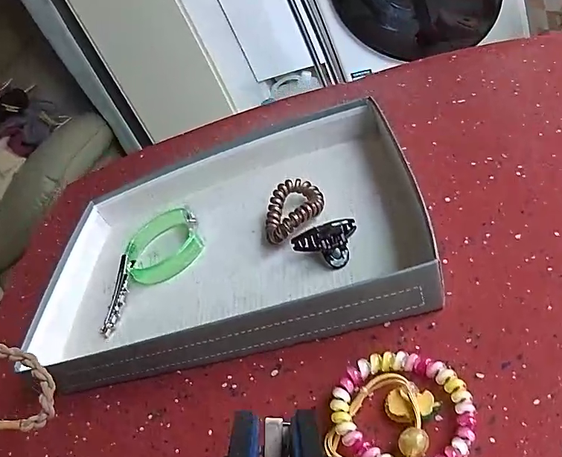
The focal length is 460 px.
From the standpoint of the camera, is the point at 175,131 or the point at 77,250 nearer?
the point at 77,250

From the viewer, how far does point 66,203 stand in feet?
1.88

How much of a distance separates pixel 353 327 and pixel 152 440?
0.431 feet

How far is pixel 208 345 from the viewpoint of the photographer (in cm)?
24.9

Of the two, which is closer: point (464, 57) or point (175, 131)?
point (464, 57)

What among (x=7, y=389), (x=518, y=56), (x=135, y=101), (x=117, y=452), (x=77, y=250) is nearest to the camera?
(x=117, y=452)

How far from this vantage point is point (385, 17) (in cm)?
118.8

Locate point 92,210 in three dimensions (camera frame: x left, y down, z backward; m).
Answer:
(0.187, -0.023, -0.433)

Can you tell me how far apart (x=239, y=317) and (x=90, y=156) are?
1006mm

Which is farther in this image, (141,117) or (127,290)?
(141,117)

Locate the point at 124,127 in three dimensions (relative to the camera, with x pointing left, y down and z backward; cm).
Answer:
(43.2, -29.5, -121.9)

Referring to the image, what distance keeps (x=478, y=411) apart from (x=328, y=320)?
91mm

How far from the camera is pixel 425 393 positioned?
19.3cm

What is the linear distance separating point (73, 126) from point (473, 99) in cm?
107.3

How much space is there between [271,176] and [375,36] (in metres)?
1.03

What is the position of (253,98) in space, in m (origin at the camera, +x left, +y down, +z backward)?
(0.080, -0.395, -1.348)

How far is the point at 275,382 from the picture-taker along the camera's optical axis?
0.776 ft

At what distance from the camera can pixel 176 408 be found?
9.68 inches

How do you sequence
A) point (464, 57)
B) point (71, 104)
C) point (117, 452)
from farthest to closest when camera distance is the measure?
point (71, 104) → point (464, 57) → point (117, 452)

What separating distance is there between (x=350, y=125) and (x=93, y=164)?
0.92m

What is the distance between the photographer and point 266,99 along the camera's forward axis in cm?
137.0

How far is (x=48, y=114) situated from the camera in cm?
120.0

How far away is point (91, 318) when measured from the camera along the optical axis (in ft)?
1.12
